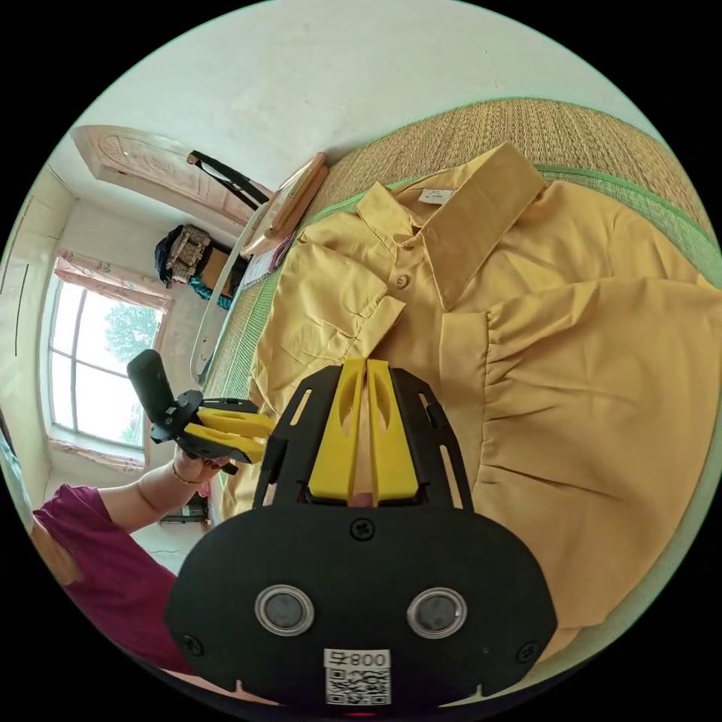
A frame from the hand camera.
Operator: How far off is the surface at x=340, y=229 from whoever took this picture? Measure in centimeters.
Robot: 29.2 centimeters
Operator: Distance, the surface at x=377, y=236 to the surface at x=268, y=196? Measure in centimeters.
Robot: 102.1 centimeters
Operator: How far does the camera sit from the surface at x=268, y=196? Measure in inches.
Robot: 31.0 inches
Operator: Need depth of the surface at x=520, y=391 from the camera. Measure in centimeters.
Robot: 11.4 centimeters
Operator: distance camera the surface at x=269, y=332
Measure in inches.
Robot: 15.1 inches
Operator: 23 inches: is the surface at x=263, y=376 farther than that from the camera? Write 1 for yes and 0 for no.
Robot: 0
